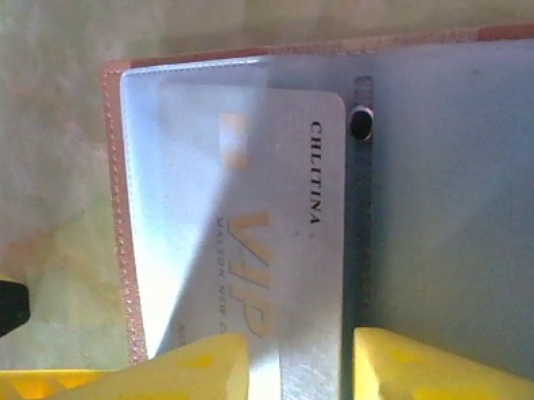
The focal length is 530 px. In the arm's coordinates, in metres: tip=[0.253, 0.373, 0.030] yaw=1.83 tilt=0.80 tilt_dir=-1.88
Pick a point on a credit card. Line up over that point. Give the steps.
Credit card: pixel (260, 217)
Where the gripper would land: (320, 345)
Offset right in the image: about -0.013 m
Offset up in the image: about 0.023 m
Image right, in the arm's axes = (cos(yaw), sin(yaw)) = (cos(1.83), sin(1.83)) = (-0.256, 0.967)
Image up, in the arm's axes = (-sin(yaw), cos(yaw)) = (-0.967, -0.256)
Move = offset right * image right + offset up * image up = -0.013 * (-0.256, 0.967) + 0.023 * (-0.967, -0.256) = (-0.019, -0.018) m
New position = tip + move = (0.253, 0.373) + (-0.019, -0.018) = (0.234, 0.355) m
Length of the move = sqrt((-0.019)^2 + (-0.018)^2) = 0.026 m
Lined up to begin with (within 0.02 m)? 0.026 >= 0.02, so no
